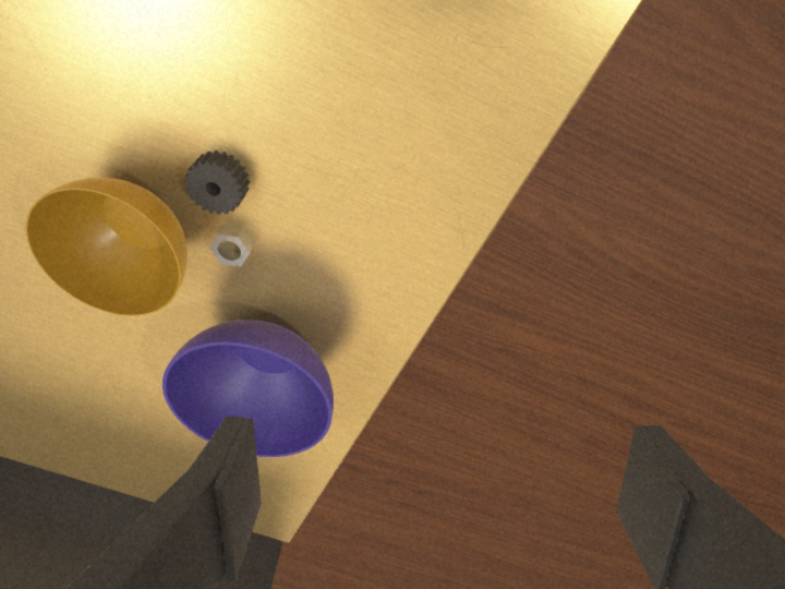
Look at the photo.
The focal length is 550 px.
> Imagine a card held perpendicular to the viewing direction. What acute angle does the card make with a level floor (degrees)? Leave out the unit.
38
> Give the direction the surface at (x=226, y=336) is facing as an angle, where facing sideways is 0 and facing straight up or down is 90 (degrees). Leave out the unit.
4
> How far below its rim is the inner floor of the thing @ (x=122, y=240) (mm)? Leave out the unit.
48
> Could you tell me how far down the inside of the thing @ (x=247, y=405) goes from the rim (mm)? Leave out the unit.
60
